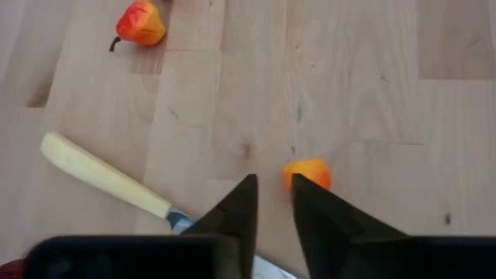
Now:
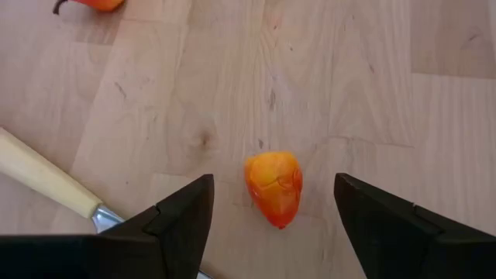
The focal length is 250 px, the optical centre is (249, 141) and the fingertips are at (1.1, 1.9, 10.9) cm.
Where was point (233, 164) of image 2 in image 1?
[271, 168]
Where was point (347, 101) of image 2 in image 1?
[363, 109]
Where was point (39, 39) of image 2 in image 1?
[102, 75]
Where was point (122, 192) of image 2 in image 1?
[184, 195]
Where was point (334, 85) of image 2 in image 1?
[351, 96]
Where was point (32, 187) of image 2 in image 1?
[115, 195]
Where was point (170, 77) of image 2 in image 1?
[212, 98]
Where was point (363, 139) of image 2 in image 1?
[378, 140]
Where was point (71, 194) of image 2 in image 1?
[147, 200]
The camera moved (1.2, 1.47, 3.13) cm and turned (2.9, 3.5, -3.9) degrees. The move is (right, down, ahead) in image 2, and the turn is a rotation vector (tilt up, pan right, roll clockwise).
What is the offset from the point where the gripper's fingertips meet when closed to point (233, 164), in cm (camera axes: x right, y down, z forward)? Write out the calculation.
In image 1: (271, 168)
Lens distortion: small
Without the rotation = (271, 168) rotated by (-2.9, -3.5, 3.9) degrees = (253, 182)
Shift in x = 253 - 233 = 20 px
Pixels from centre = 253 - 249 = 4 px
Depth = (focal length * move right - pixels from centre * move ahead) / shift = (250 * 1.2 - 4 * 3.13) / 20 = (300 - 12.52) / 20 = 287.48 / 20 = 14.4 cm
Right of the camera = (x - centre x) * depth / focal length = (233 - 249) * 14.4 / 250 = -0.9 cm
Down from the camera = (y - centre y) * depth / focal length = (164 - 141) * 14.4 / 250 = 1.3 cm
Offset = (right, down, depth) - fingertips = (-0.9, 1.3, 14.4) - (1.1, 1.9, 10.9) = (-2.0, -0.6, 3.5) cm
Between the fingers? no
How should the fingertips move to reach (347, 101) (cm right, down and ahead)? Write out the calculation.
In image 1: (363, 109)
Lens distortion: small
Without the rotation = (363, 109) rotated by (-2.9, -3.5, 3.9) degrees = (346, 130)
Shift in y = 130 - 101 = 29 px
Pixels from centre = 130 - 141 = -11 px
Depth = (focal length * move down - pixels from centre * move ahead) / shift = (250 * 1.47 - (-11) * 3.13) / 29 = (367.5 - (-34.43)) / 29 = 401.93 / 29 = 13.9 cm
Right of the camera = (x - centre x) * depth / focal length = (347 - 249) * 13.9 / 250 = 5.4 cm
Down from the camera = (y - centre y) * depth / focal length = (101 - 141) * 13.9 / 250 = -2.2 cm
Offset = (right, down, depth) - fingertips = (5.4, -2.2, 13.9) - (1.1, 1.9, 10.9) = (4.3, -4.1, 3.0) cm
Between the fingers? no
